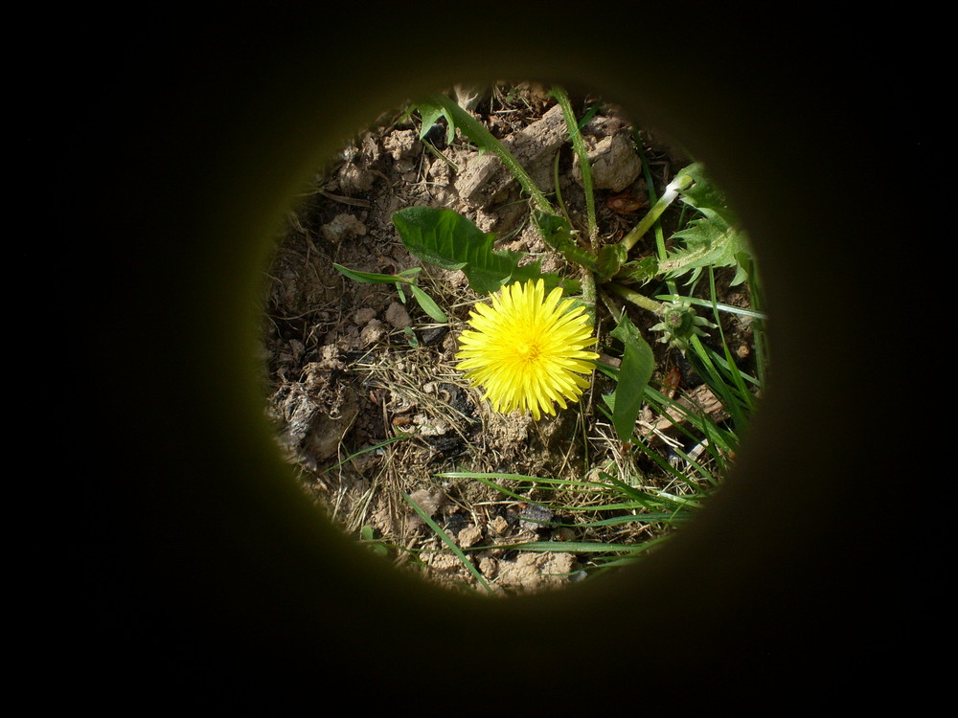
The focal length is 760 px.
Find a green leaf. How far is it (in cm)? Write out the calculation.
Pixel: (462, 249)
Edges: (393, 214), (554, 285)
Apparent size = √((554 - 393)² + (285 - 214)²) = 176 px
Physical size ≈ 4.8 cm
Distance from the camera = focal length × physical size / apparent size = 760 × 4.8 / 176 = 20.7 cm
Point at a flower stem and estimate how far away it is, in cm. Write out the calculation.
Pixel: (656, 211)
Edges: (625, 247), (687, 174)
Apparent size = √((687 - 625)² + (247 - 174)²) = 96 px
Physical size ≈ 2.9 cm
Distance from the camera = focal length × physical size / apparent size = 760 × 2.9 / 96 = 23.0 cm
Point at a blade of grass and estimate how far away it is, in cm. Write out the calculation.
Pixel: (447, 542)
Edges: (402, 492), (491, 592)
Apparent size = √((491 - 402)² + (592 - 492)²) = 134 px
Physical size ≈ 4.3 cm
Distance from the camera = focal length × physical size / apparent size = 760 × 4.3 / 134 = 24.4 cm
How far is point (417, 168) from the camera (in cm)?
25.6
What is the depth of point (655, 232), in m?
0.238
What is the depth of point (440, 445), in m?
0.251
